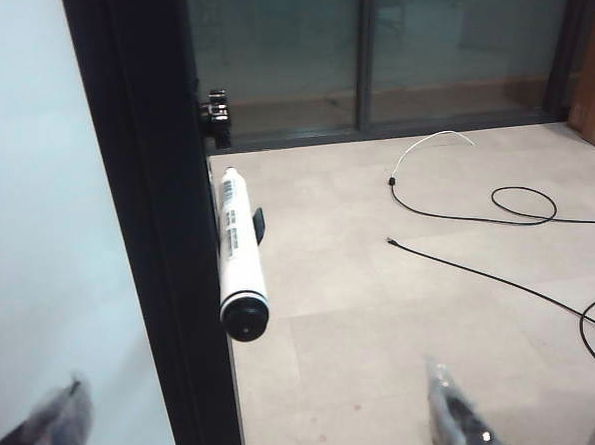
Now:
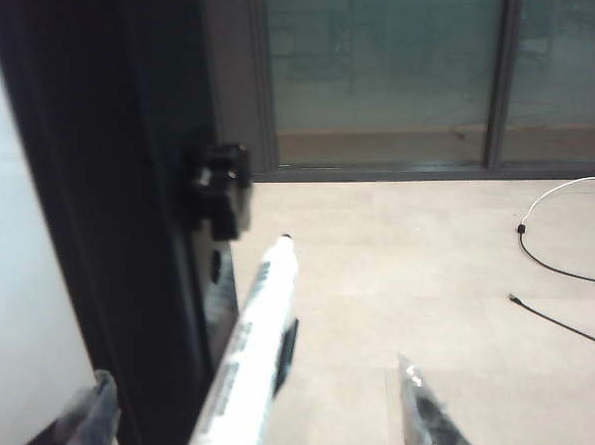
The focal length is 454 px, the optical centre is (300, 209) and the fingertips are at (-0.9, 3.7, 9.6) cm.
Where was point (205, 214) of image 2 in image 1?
[210, 133]
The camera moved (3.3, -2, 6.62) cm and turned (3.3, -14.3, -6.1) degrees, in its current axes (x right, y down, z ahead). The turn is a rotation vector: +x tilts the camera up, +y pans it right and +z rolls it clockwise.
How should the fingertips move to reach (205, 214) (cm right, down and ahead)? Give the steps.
Match in image 1: (210, 133)
Lens distortion: small
Without the rotation = (210, 133) rotated by (-3.3, 14.3, 6.1) degrees = (332, 158)
Shift in x = 332 - 205 = 127 px
Pixels from centre = 332 - 300 = 32 px
Depth = (focal length * move right - pixels from centre * move ahead) / shift = (454 * 3.3 - 32 * 6.62) / 127 = (1498.2 - 211.84) / 127 = 1286.36 / 127 = 10.1 cm
Right of the camera = (x - centre x) * depth / focal length = (205 - 300) * 10.1 / 454 = -2.1 cm
Down from the camera = (y - centre y) * depth / focal length = (214 - 209) * 10.1 / 454 = 0.1 cm
Offset = (right, down, depth) - fingertips = (-2.1, 0.1, 10.1) - (-0.9, 3.7, 9.6) = (-1.2, -3.6, 0.5) cm
Between the fingers? no
